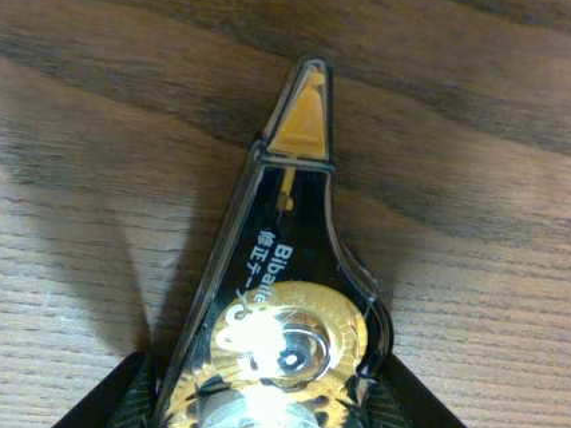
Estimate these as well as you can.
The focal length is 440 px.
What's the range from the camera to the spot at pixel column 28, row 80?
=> 6.4 cm
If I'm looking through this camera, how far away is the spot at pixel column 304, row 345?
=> 7.5 cm
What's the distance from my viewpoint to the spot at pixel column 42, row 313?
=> 8.5 cm
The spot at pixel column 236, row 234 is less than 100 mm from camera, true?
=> yes
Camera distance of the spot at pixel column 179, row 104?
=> 6.8 cm
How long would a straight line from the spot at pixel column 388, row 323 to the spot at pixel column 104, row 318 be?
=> 5.6 cm
